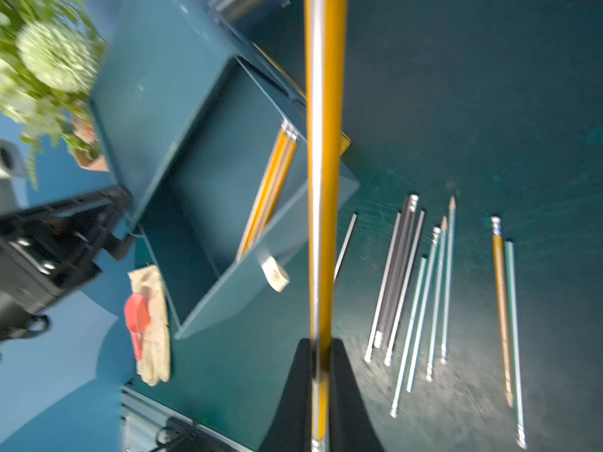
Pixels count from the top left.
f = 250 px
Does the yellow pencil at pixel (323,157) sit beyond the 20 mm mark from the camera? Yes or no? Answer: Yes.
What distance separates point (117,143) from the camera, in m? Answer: 0.275 m from the camera.
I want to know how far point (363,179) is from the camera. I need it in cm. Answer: Around 35.2 cm.
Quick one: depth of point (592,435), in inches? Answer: The camera is 8.9 in from point (592,435).
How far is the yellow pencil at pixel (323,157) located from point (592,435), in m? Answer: ~0.363 m
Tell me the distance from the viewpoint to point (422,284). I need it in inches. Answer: That's 12.1 in.
